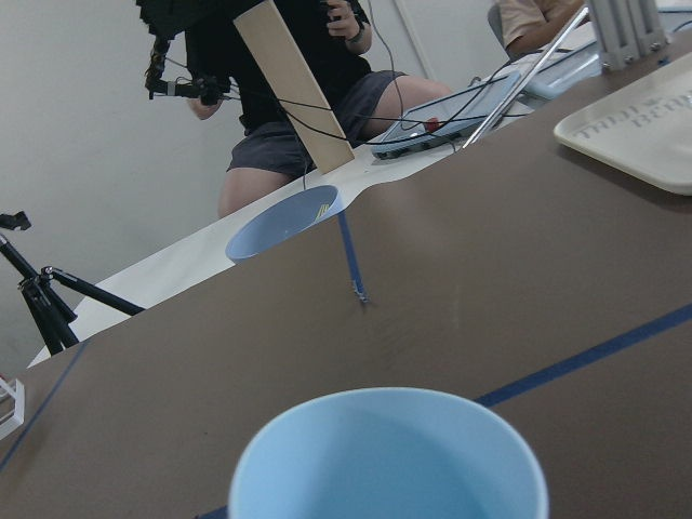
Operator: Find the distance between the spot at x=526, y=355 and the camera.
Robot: About 296 mm.
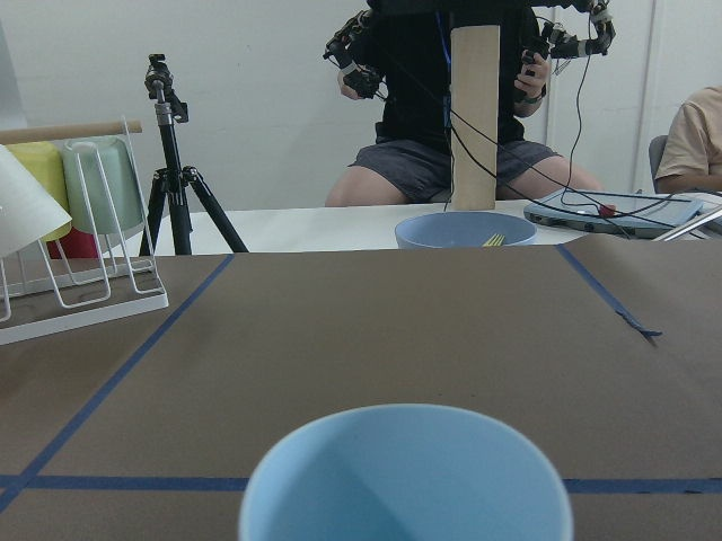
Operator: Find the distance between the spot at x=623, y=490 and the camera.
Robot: About 257 mm.
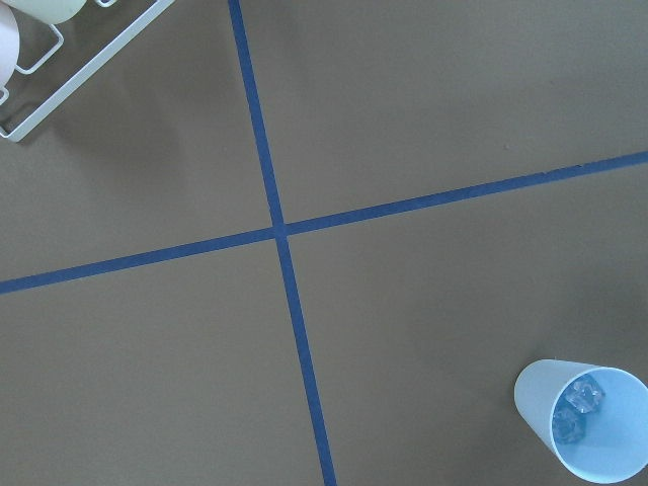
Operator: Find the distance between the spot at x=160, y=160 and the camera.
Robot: About 392 mm.
